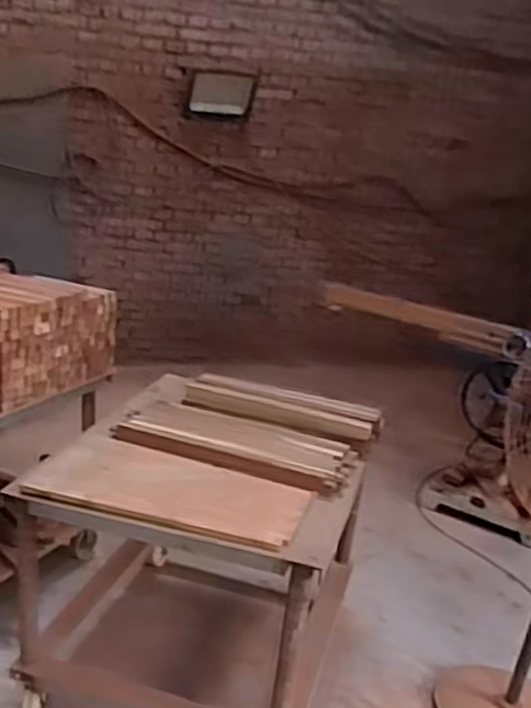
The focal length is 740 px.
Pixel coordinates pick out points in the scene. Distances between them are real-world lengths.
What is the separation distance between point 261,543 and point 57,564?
4.075 feet

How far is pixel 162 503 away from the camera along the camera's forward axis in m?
1.579

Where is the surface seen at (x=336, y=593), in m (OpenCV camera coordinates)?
(0.204, 0.693, 2.084)

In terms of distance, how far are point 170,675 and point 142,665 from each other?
0.091 m

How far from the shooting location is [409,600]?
2.685m

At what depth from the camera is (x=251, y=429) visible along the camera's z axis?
1957mm

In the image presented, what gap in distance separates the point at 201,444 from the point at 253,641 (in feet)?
2.199

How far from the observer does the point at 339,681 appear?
1.870m

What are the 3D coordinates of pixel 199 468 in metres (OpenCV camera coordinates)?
(-0.157, 0.273, 1.717)

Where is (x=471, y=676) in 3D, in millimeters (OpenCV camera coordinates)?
(595, 937, 2095)

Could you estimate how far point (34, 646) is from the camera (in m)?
1.780

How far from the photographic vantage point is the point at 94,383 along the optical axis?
7.760 ft

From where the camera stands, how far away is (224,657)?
6.822 feet

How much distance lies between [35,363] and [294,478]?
0.836m

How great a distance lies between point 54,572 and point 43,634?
0.630 meters

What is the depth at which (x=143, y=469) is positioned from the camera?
169.1 cm

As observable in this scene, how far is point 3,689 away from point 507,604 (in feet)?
5.461

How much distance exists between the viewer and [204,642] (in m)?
2.102
